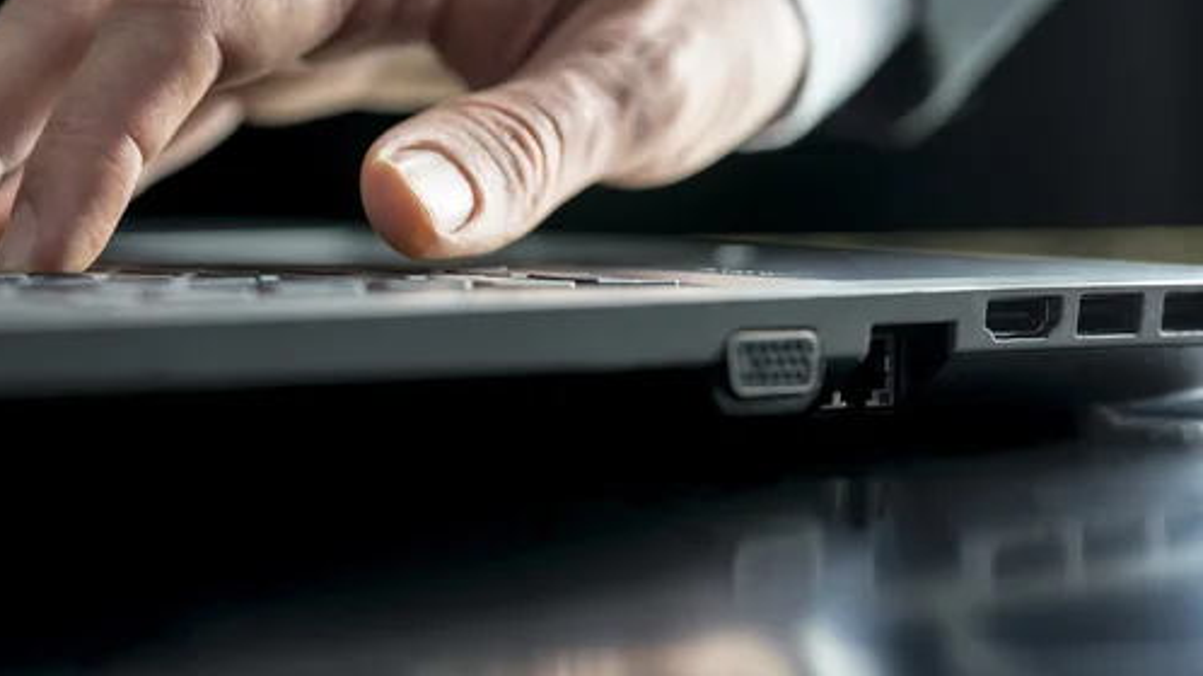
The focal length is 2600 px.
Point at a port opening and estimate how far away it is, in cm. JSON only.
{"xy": [892, 365], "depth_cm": 37.6}
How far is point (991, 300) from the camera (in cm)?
37.7
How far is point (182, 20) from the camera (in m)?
0.487
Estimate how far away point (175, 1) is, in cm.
48.8
